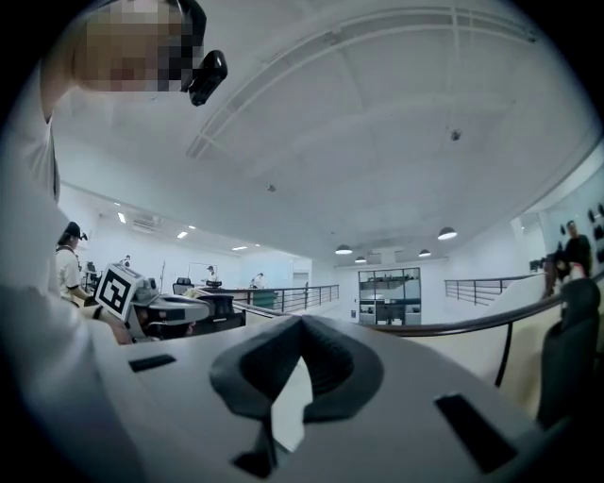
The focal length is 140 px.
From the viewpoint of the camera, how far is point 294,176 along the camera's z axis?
3057 mm

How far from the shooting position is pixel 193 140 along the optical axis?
1.733 metres

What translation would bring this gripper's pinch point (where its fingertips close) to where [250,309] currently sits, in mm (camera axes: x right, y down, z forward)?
(-455, 521, 1027)

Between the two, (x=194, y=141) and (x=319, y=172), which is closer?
(x=194, y=141)

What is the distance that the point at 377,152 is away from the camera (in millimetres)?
2243

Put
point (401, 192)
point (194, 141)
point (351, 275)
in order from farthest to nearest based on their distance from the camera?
point (351, 275), point (401, 192), point (194, 141)

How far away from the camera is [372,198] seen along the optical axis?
3447 mm

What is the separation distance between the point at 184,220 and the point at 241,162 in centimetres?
162.2

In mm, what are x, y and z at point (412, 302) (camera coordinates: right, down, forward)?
(4869, 2594, 5157)

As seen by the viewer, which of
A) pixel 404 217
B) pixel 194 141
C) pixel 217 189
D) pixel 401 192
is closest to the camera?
pixel 194 141

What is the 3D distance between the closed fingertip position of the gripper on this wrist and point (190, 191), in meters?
3.068

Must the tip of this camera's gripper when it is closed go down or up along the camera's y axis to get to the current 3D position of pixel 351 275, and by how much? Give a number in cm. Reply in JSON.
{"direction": "down", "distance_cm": 154.2}

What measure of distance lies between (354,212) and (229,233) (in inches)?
135.58

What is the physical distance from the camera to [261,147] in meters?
2.318

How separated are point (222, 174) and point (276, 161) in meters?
1.177

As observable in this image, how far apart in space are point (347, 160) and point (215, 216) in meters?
2.879

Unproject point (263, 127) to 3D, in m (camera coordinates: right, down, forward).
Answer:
(-0.662, -1.941, 1.933)

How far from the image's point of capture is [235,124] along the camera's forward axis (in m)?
1.792

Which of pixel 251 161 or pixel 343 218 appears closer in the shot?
pixel 251 161

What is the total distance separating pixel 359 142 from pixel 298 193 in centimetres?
190.2

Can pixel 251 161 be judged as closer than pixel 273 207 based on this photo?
Yes

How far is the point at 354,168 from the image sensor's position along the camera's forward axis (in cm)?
269.0

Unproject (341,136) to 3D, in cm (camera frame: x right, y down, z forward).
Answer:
(64.9, -186.7, 206.9)

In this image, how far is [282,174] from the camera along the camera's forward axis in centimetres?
301.2

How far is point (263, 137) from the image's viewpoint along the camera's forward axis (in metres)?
2.105

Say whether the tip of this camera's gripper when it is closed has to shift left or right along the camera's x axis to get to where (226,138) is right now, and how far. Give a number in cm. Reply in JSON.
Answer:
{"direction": "left", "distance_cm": 137.0}

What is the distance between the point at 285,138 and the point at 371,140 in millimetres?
1518
